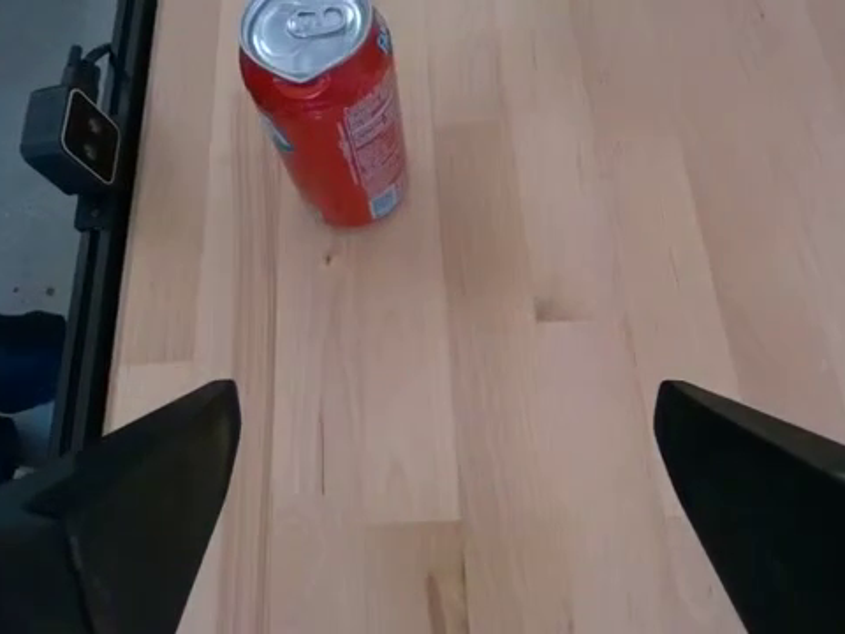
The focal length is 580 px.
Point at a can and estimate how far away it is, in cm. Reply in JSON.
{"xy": [326, 108], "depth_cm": 23.0}
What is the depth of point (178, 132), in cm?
36.9
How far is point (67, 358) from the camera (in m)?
0.324
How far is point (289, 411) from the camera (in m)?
0.302
